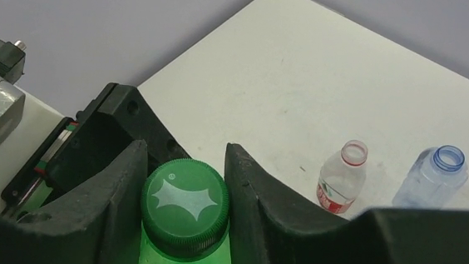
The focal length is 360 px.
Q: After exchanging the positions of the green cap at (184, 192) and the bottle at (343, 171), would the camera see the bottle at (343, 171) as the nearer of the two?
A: Yes
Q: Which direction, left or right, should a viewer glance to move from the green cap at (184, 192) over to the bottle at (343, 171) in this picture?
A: Right
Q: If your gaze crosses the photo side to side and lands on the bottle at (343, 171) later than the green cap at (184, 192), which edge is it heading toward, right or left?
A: Right
